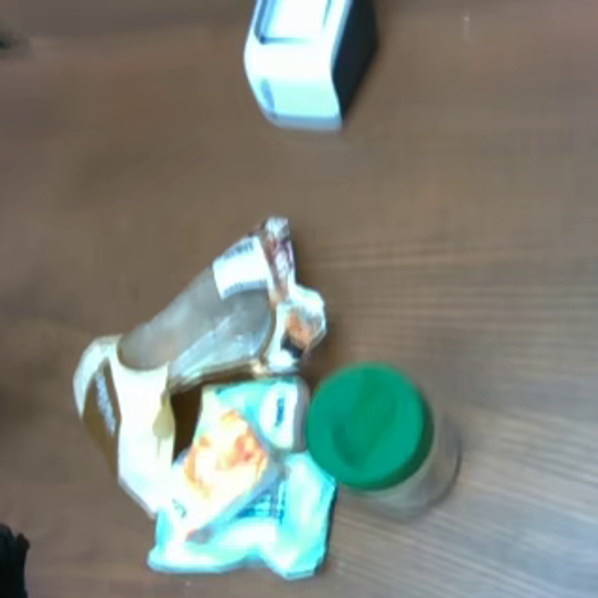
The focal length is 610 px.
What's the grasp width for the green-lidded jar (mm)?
59 millimeters
